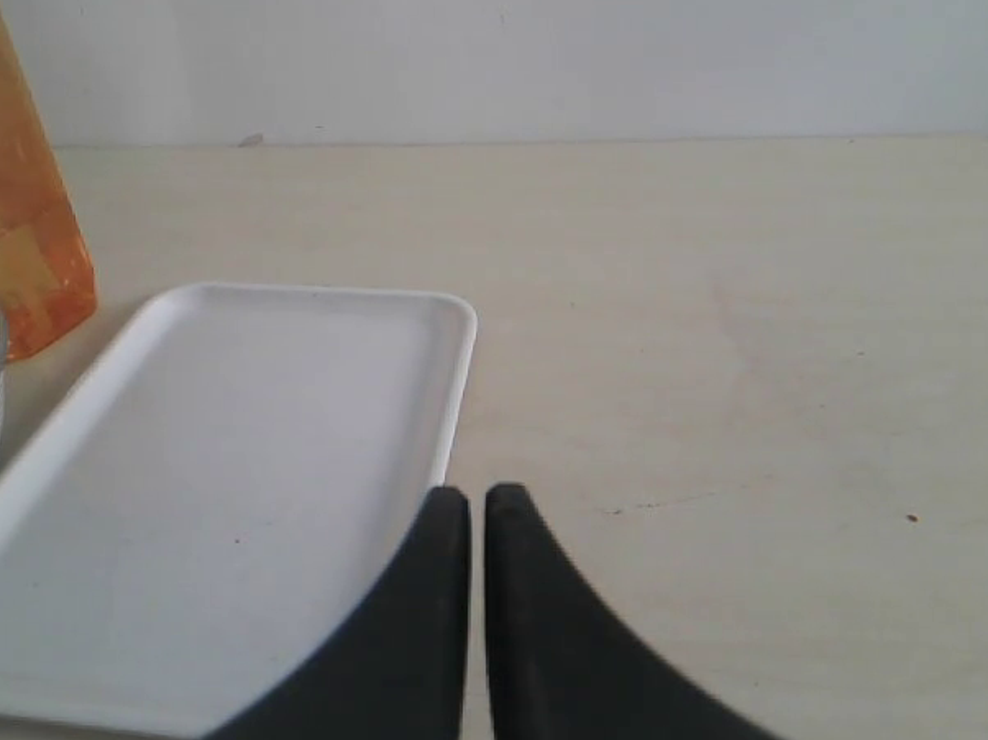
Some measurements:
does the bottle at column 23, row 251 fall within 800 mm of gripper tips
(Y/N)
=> Y
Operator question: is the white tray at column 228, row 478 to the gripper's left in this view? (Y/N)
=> Y
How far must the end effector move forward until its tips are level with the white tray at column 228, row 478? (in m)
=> 0.230 m or so.
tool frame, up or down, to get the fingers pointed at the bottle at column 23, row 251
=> For pointing at the bottle at column 23, row 251, the required vertical shift in the gripper's own frame is down.
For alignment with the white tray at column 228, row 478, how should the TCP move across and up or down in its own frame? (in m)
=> The gripper should go 0.116 m left and 0.128 m down.
